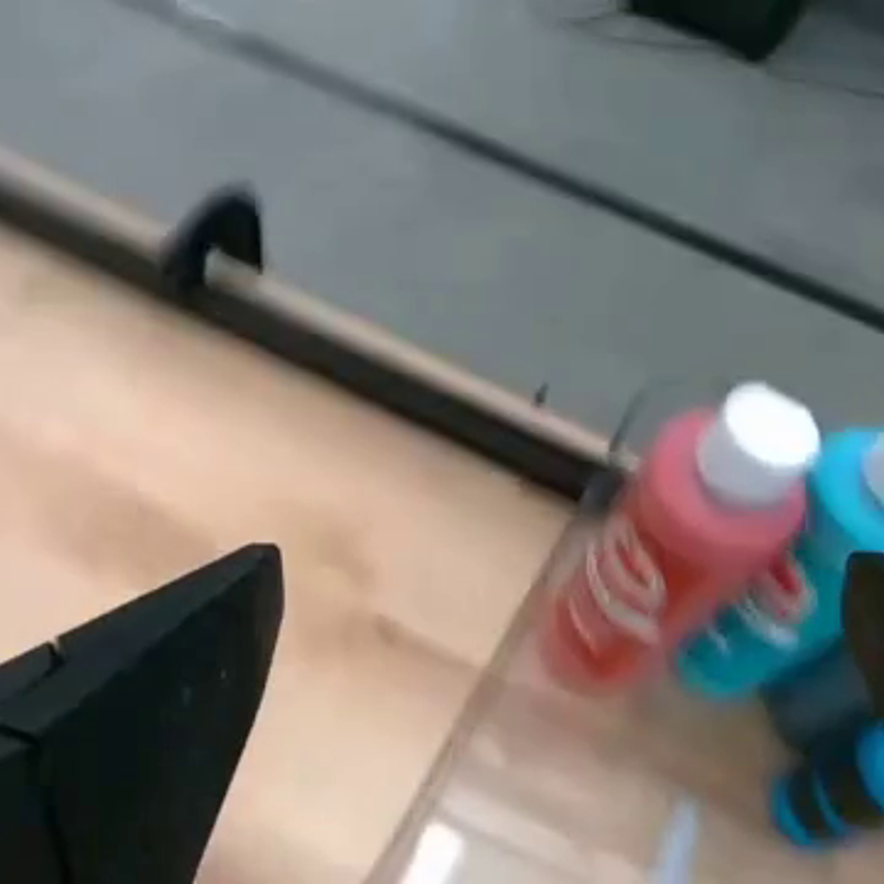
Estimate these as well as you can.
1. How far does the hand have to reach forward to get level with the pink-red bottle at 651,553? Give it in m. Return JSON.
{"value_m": 0.126}
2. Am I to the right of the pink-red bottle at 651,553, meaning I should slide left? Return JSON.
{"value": false}
